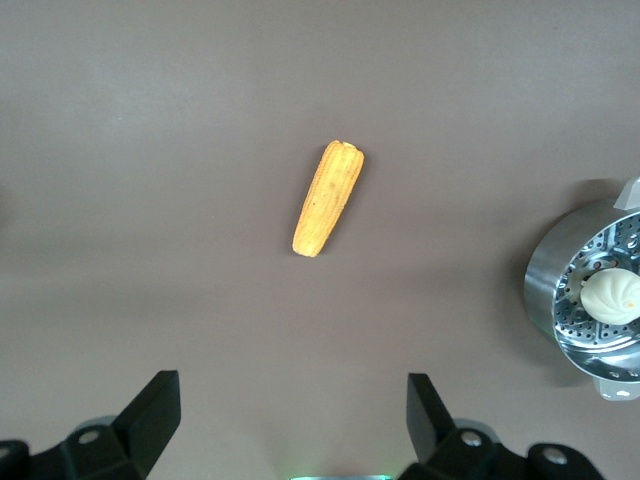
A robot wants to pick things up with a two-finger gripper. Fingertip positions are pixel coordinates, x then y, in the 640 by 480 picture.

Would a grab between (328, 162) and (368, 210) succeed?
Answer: No

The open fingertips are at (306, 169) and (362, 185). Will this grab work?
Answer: Yes

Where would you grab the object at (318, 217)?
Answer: [[301, 189], [350, 209]]

